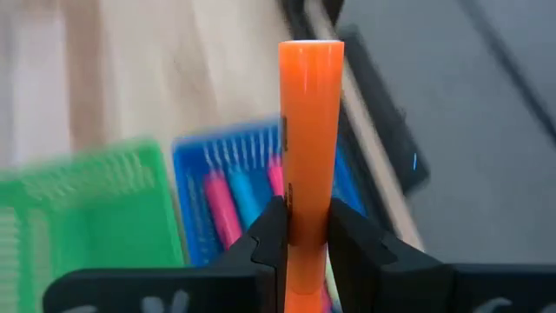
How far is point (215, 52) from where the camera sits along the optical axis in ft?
0.96

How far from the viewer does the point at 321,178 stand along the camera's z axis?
0.289 feet

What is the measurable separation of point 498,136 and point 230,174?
1.43 meters

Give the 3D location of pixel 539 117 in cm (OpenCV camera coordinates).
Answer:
(120.4, -18.8, 129.1)

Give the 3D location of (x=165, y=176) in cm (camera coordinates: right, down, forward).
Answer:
(-7.5, 1.2, 18.6)

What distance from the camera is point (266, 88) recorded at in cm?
28.1

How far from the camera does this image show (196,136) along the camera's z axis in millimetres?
255

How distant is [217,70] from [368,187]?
0.18m

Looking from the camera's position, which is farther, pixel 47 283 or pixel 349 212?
pixel 47 283

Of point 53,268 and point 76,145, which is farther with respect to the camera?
point 76,145

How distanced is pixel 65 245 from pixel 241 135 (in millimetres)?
160

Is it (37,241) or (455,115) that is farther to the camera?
(455,115)

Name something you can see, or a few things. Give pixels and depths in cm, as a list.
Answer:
- orange marker (309, 138): 8.2 cm

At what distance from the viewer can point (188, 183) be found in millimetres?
194

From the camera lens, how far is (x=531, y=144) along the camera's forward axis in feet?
4.06

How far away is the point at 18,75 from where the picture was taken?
0.26 meters

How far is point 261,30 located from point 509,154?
4.480 feet

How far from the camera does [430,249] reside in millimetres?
1034
